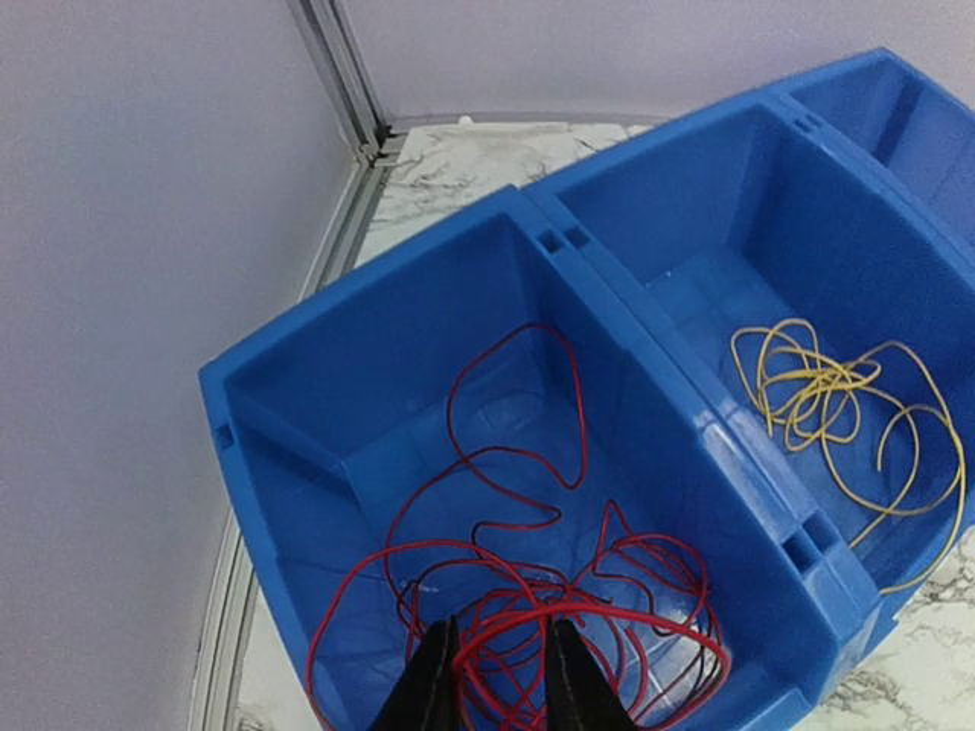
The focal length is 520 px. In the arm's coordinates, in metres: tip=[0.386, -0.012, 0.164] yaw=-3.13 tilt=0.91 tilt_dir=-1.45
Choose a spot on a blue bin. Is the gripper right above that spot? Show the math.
Blue bin: pixel (326, 402)
Spot straight below the gripper: (547, 629)
Error right in the picture ~ -0.093 m
Error up in the picture ~ 0.099 m
Picture right, in the arm's axes = (cos(yaw), sin(yaw)) = (cos(-3.13), sin(-3.13)) = (-1.000, -0.012)
Picture up, in the arm's axes = (-sin(yaw), cos(yaw)) = (0.012, -1.000)
Move = error right * picture right + error up * picture up = -0.093 * (-1.000, -0.012) + 0.099 * (0.012, -1.000) = (0.094, -0.098) m
Target = tip + move = (0.386, -0.012) + (0.094, -0.098) = (0.480, -0.110) m
Distance to move = sqrt(0.094**2 + (-0.098)**2) = 0.136 m
Lined up (within 0.02 m)? 0.136 >= 0.02, so no
